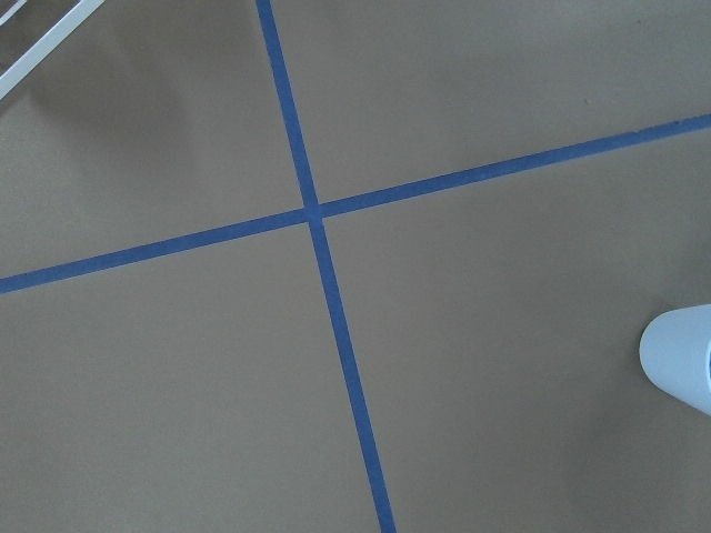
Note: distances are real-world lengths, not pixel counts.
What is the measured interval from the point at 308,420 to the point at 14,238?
9.18 inches

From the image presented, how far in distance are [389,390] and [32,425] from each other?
0.239 meters

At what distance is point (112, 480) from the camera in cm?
34.2

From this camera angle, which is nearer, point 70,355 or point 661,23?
point 70,355

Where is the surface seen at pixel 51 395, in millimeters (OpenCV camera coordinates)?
(-203, 84, 343)

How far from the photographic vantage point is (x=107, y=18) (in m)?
0.357

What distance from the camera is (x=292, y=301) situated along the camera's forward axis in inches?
13.80

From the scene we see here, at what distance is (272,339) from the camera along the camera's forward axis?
0.349 metres

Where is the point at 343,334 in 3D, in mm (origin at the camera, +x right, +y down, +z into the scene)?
(-8, 44, 350)

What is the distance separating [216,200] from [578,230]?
0.821 ft

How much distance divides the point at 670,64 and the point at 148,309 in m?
0.403

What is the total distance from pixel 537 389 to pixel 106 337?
11.54 inches

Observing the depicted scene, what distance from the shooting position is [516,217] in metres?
0.357

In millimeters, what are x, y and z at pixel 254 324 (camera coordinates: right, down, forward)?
(-68, 37, 349)

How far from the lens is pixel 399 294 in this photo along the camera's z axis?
1.157 feet

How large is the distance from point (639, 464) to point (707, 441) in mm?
51

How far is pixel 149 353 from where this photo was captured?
0.346 m

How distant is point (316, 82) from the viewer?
0.358 m

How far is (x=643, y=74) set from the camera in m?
0.365
